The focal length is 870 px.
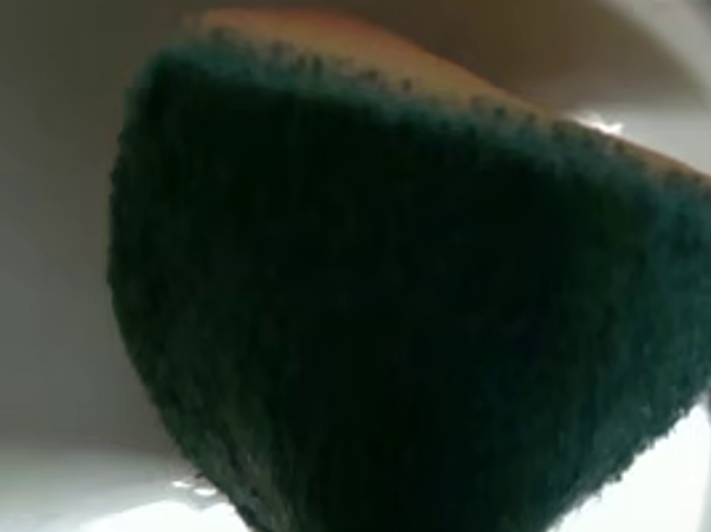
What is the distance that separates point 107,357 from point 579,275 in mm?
62

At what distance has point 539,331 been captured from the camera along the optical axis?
0.233 ft

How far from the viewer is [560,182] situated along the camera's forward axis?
0.072 metres

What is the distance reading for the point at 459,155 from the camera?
0.235 feet

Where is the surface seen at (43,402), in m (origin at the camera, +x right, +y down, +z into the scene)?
(-0.039, 0.017, 0.108)

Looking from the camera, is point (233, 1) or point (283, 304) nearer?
point (283, 304)

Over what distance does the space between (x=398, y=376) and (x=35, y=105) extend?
0.055m

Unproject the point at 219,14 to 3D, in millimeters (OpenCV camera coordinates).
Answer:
(-15, -27, 96)

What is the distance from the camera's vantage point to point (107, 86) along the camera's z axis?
0.323 feet

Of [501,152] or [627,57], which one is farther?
[627,57]

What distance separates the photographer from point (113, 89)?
0.099 m

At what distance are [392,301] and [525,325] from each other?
0.037 ft

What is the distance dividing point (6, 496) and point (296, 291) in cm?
5.9

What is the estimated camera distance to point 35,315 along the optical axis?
105 millimetres

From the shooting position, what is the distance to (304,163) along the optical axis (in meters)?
0.076

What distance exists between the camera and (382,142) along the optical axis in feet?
0.238

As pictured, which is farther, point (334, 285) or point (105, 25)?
point (105, 25)

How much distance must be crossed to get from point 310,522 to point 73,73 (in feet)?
0.186

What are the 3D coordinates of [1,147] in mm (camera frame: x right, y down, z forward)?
(-40, -13, 100)

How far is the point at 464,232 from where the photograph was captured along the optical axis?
7.0cm

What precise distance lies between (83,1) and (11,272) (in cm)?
3.3
